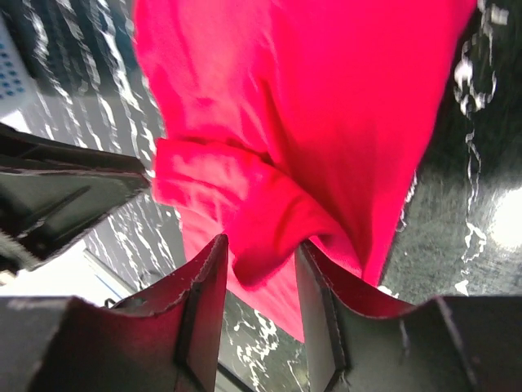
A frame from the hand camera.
| tool tip to the red fabric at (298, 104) | 3 inches |
